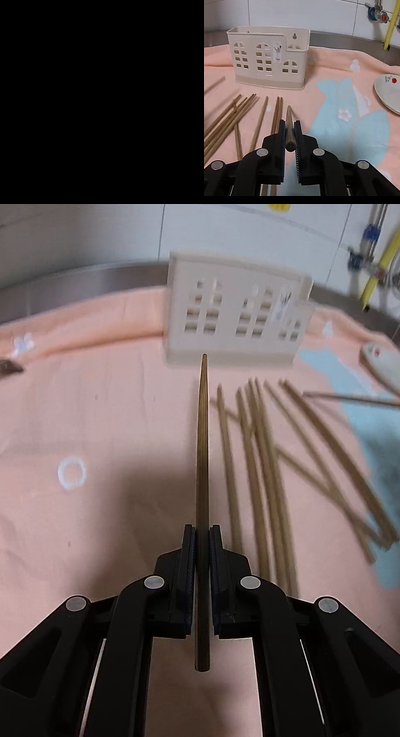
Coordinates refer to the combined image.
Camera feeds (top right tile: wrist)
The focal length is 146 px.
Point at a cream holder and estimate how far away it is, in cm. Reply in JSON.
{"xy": [268, 60], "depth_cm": 32.7}
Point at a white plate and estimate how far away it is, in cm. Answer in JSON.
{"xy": [399, 97], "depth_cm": 33.2}
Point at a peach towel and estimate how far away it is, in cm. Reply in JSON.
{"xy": [394, 140], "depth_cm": 23.3}
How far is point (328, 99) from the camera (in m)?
0.344
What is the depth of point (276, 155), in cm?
8.0
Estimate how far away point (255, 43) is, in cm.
30.6
